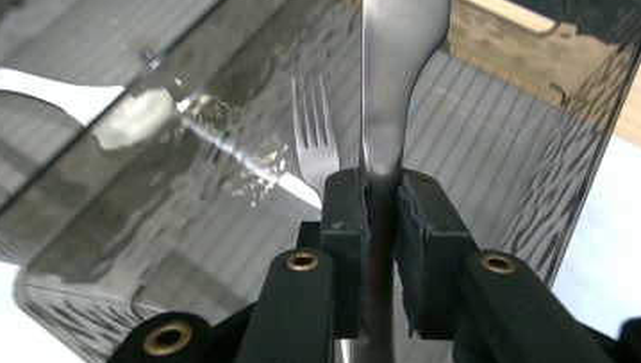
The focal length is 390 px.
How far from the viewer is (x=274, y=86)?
21.2cm

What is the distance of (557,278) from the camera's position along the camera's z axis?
0.20 m

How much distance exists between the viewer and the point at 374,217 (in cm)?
9.0

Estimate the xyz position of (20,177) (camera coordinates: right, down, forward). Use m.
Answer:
(-0.170, -0.002, 0.227)

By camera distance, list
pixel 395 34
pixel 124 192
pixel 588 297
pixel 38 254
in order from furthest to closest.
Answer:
pixel 588 297
pixel 124 192
pixel 38 254
pixel 395 34

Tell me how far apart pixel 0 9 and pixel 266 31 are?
203mm

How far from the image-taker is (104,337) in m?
0.14

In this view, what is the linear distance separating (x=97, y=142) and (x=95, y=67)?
0.416 feet

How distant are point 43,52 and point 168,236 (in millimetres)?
166

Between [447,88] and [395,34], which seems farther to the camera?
[447,88]

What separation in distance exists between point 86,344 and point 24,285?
29 millimetres

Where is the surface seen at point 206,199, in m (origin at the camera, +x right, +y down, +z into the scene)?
(-0.062, 0.010, 0.215)

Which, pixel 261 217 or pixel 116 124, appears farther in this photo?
pixel 261 217

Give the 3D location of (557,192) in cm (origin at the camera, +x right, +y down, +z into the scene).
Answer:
(10.5, 0.5, 16.6)

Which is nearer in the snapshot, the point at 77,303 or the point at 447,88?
the point at 77,303

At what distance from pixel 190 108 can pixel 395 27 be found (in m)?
0.13

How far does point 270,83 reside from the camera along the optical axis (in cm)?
20.6

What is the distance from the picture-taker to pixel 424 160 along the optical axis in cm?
22.7

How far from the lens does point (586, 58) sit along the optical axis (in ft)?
0.71

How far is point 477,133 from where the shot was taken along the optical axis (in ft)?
0.76

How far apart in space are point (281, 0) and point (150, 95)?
93 mm

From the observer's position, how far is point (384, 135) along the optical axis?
87 mm

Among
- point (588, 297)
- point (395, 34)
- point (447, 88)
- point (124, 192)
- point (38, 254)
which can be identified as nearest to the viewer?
point (395, 34)
